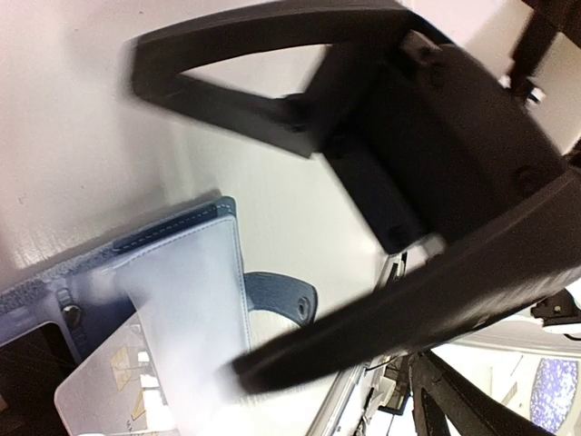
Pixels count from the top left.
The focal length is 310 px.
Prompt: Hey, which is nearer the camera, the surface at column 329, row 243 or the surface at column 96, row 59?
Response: the surface at column 96, row 59

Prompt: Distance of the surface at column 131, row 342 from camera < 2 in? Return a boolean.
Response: false

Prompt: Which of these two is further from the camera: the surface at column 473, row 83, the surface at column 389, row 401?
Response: the surface at column 389, row 401

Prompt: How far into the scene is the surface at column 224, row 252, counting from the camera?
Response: 5.0 in

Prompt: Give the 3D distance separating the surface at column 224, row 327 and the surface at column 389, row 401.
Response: 76.4 in

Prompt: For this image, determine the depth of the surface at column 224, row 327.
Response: 5.2 in

